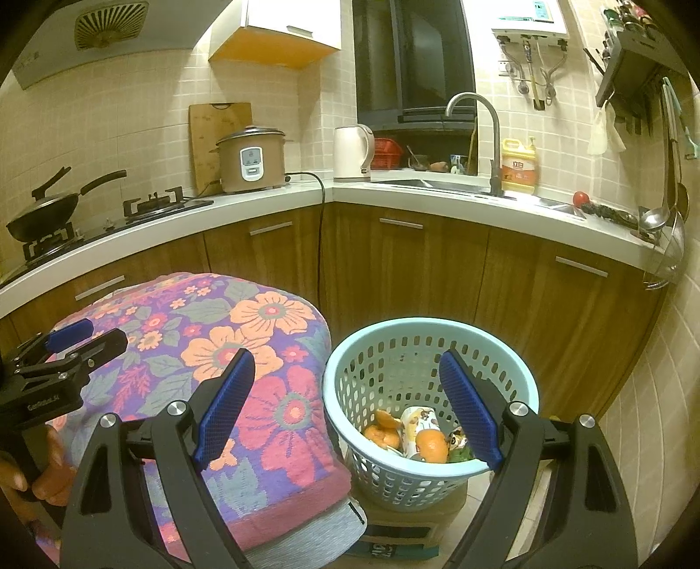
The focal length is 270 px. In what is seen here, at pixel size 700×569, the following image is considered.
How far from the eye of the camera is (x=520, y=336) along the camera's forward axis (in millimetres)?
594

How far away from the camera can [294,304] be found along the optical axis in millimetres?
365

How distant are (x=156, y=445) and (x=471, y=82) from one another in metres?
1.421

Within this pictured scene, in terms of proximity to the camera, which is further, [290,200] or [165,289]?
[290,200]

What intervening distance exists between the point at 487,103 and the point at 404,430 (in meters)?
1.026

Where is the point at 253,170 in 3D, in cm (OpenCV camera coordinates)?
(-33.7, -40.0, 84.8)

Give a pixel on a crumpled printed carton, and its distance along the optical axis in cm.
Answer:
(416,427), 38.8 cm

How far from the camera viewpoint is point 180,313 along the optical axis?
342 mm

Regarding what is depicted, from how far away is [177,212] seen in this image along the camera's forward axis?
0.585 m

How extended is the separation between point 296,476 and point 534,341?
0.662 metres

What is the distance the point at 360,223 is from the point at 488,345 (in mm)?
584

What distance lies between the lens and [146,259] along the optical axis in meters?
0.492

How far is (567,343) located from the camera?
50.0 cm

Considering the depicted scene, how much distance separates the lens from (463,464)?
18.5 cm

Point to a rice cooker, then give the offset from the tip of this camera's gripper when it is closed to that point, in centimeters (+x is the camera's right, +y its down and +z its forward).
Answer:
(252, 160), offset (-34.0, -47.0, 69.8)

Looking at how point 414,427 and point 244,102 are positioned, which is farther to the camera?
point 244,102

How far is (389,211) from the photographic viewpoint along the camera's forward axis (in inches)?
29.53

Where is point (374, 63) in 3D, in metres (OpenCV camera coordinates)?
(0.148, -1.319, 1.201)

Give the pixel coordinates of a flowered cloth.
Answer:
(271,394)

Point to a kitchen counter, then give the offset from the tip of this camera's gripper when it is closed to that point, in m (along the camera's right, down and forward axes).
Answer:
[263,206], offset (-0.235, -0.249, 0.557)

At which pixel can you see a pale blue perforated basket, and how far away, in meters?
(431, 333), 0.413 meters
